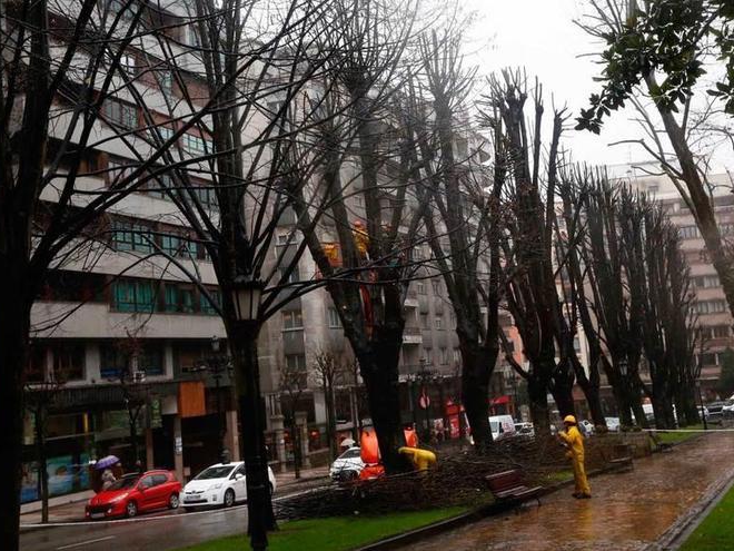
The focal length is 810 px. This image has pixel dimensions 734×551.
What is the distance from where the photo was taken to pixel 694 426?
4936 centimetres

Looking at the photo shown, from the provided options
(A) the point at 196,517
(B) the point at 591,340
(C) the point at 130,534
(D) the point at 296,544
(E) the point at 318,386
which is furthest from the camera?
(E) the point at 318,386

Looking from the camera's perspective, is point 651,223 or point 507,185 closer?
point 507,185

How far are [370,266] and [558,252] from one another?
31.2m

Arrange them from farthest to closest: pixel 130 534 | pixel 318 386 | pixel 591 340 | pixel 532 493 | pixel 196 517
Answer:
pixel 318 386, pixel 591 340, pixel 196 517, pixel 130 534, pixel 532 493

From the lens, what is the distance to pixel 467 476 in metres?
16.4

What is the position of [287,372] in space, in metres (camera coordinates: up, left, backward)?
(-5.51, 4.53, -46.35)

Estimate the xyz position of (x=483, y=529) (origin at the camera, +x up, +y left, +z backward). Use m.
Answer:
(-4.14, -1.90, -13.21)

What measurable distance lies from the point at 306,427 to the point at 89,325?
15576mm

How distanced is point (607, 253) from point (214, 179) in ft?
94.8

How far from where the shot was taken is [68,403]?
106 ft

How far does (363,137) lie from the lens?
522 inches

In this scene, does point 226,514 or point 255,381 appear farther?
point 226,514

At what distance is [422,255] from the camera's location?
38010 mm

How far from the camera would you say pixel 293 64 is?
9587mm

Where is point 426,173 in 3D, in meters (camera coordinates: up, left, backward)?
(2.39, -1.39, -18.89)

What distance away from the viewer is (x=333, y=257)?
26.4m

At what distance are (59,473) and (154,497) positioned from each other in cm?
816

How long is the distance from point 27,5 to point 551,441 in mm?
17039

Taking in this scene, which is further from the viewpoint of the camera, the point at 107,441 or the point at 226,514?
the point at 107,441

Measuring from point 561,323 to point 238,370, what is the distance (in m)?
19.2

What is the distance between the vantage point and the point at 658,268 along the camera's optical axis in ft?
133

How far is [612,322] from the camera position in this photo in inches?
1331
